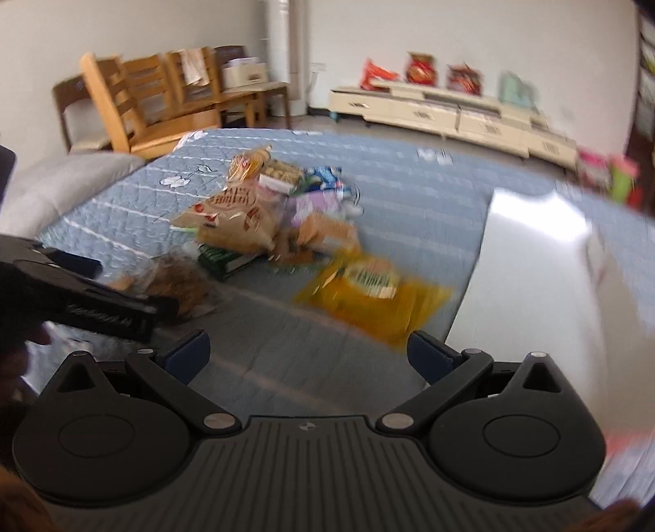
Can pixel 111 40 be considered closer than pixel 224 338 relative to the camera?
No

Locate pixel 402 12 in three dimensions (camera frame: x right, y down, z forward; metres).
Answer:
(0.770, -2.001, 1.817)

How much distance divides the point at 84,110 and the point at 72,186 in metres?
1.103

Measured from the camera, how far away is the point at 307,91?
2.574m

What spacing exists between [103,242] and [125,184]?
18.0 cm

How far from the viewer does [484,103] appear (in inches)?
70.65

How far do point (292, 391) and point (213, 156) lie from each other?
448 mm

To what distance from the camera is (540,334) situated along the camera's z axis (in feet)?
0.600

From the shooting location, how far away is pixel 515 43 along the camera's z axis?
1521mm

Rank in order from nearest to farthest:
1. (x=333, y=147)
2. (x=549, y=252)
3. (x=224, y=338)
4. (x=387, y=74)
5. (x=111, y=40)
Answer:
(x=224, y=338), (x=549, y=252), (x=333, y=147), (x=111, y=40), (x=387, y=74)

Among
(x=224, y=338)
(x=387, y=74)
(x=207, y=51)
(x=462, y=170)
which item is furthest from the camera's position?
(x=387, y=74)

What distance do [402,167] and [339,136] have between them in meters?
0.173

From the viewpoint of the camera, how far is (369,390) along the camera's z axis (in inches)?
6.67

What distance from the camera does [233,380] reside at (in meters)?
0.176

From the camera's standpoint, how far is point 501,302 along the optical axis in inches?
8.44

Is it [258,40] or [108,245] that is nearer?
[108,245]

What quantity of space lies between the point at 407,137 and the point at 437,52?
0.811 m

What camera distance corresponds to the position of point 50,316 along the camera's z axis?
129 millimetres

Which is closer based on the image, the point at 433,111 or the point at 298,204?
the point at 298,204

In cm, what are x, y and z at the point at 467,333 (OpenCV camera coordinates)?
(11.4, 5.4, 19.5)

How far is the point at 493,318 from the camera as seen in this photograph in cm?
20.2

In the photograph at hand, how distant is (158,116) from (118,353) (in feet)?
5.202

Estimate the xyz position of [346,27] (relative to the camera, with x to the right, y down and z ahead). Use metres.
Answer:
(0.337, -1.994, 2.099)
